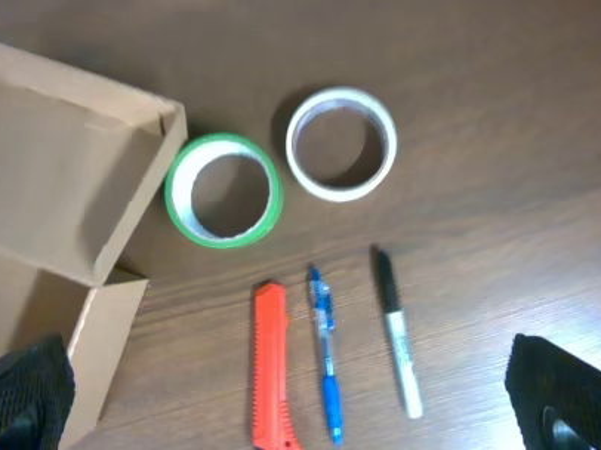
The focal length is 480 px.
(1) To close the horizontal gap between the tape roll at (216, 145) and the gripper by moving only the gripper, should it be shifted left or right?
[A] right [B] left
Solution: [B] left
(2) Would a rightward sideways sweep of the gripper, in the camera's view, be the direction that could clip the tape roll?
[A] yes [B] no
Solution: [B] no
